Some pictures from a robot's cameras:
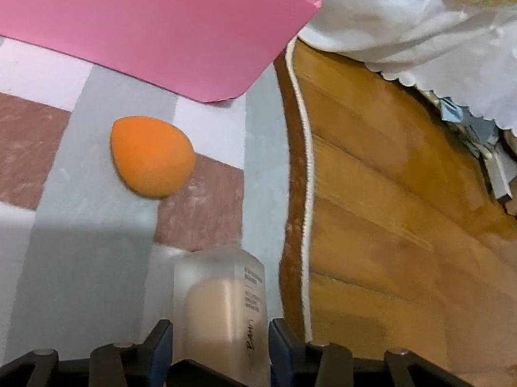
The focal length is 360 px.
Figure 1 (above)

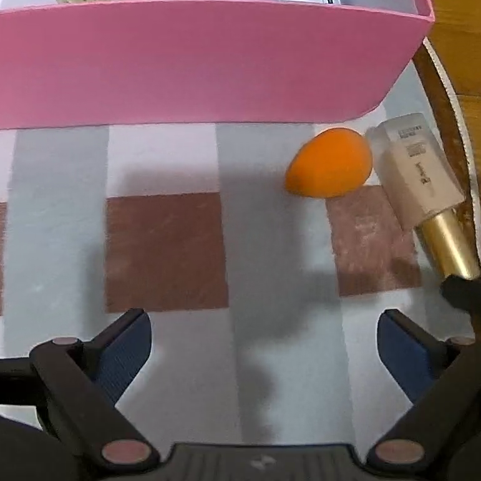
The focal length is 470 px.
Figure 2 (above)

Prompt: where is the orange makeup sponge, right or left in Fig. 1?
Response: left

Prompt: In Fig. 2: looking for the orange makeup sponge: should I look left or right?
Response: right

